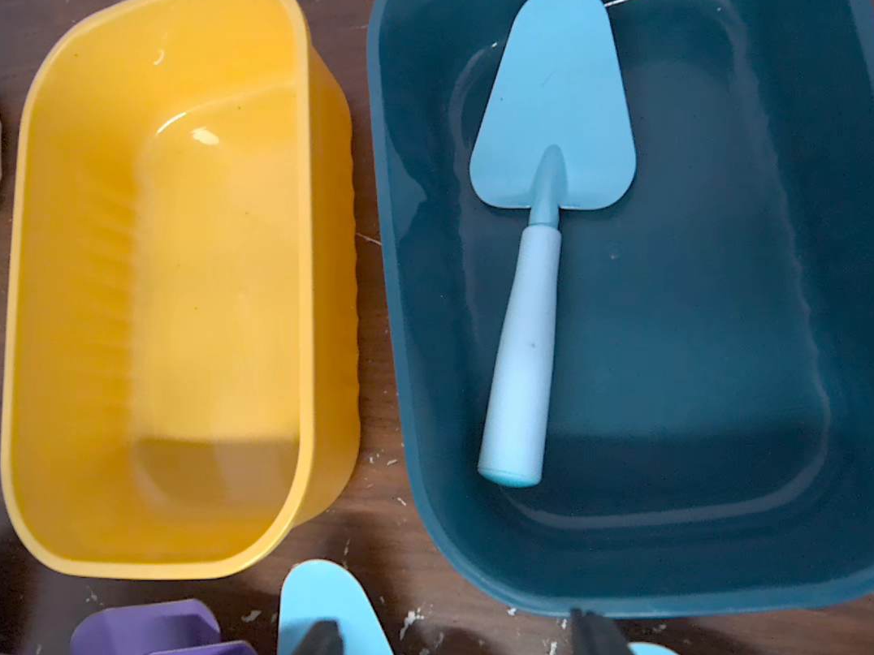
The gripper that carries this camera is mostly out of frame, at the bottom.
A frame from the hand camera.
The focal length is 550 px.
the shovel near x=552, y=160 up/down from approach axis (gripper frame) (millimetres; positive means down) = -46
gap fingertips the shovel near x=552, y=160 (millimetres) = 197
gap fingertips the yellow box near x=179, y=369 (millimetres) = 268
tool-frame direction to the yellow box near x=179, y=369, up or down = down
